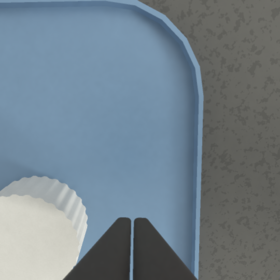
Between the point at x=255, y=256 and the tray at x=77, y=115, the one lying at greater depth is the point at x=255, y=256.
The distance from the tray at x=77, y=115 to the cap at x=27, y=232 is 64 mm.
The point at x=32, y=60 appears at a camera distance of 118 mm.
